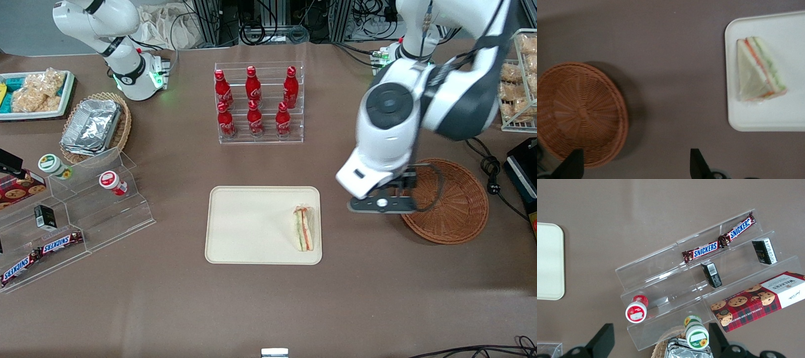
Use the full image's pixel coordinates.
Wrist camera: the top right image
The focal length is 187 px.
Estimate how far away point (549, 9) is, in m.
0.519
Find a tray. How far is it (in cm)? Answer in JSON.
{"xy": [795, 116], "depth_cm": 42.5}
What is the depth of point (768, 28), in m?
0.411
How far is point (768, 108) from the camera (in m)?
0.433
